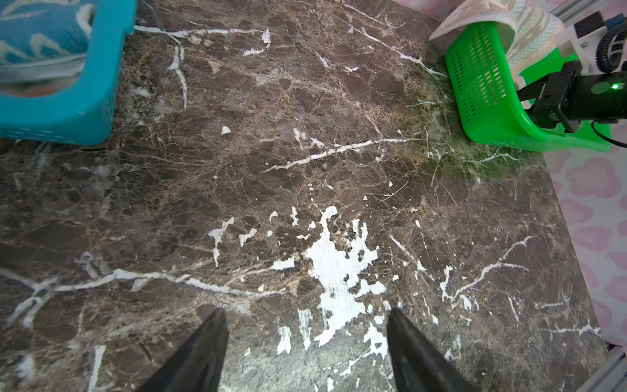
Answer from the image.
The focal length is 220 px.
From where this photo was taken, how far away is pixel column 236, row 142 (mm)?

around 242 mm

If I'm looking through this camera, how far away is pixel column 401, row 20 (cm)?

around 42.2 cm

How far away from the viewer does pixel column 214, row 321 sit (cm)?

around 8.6 cm

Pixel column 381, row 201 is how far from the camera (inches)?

around 12.0 in

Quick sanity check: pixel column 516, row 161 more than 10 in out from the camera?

yes

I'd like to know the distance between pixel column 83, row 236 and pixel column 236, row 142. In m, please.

around 0.149 m

